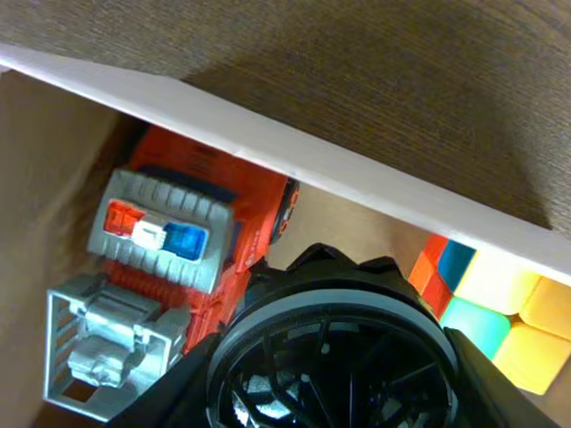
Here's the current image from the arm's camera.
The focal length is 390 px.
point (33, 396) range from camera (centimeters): 15
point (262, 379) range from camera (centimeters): 8
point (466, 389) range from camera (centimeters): 6
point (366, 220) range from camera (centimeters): 18
